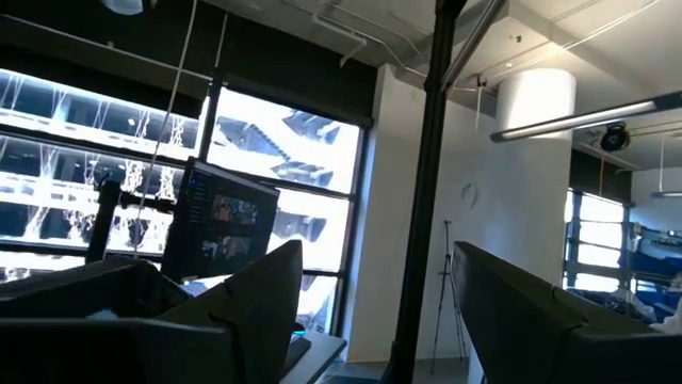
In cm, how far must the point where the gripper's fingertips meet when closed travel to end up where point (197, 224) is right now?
104.4

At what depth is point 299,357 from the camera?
3.615 ft

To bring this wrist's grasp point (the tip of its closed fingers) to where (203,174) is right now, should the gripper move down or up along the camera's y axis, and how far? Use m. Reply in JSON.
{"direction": "up", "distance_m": 0.083}

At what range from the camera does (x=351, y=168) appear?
3.774 meters

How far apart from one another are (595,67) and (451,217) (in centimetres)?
173.5

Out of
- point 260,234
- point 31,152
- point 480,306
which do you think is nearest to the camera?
point 480,306

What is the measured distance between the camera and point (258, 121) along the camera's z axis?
3417 millimetres

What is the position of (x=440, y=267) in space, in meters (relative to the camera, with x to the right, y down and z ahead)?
(0.970, 0.721, 3.473)

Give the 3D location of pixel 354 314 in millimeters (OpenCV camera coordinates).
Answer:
(99, 1188, 3456)

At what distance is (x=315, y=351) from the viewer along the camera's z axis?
118.1 cm

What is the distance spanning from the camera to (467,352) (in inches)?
143.97

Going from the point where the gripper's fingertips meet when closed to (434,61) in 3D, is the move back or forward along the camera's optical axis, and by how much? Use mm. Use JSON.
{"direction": "forward", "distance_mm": 622}

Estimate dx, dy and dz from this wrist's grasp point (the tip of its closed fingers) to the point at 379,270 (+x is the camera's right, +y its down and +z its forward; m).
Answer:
(0.351, 0.742, 3.404)

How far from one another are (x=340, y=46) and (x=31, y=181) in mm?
2938

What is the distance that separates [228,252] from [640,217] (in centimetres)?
567.8

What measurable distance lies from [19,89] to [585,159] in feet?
20.600

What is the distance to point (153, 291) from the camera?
38.4cm

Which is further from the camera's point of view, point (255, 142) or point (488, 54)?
point (255, 142)

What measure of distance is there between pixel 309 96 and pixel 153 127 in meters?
1.485

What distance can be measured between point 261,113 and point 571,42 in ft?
8.968

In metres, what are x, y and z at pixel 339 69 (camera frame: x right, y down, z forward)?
(-0.053, -1.333, 3.655)

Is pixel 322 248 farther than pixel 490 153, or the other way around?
pixel 322 248

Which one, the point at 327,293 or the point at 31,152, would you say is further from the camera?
the point at 327,293

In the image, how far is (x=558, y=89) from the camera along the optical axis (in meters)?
2.949

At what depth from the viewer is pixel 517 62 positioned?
9.834 ft

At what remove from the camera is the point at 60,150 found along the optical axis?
2.785 meters

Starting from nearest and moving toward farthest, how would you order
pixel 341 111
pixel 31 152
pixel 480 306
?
1. pixel 480 306
2. pixel 31 152
3. pixel 341 111
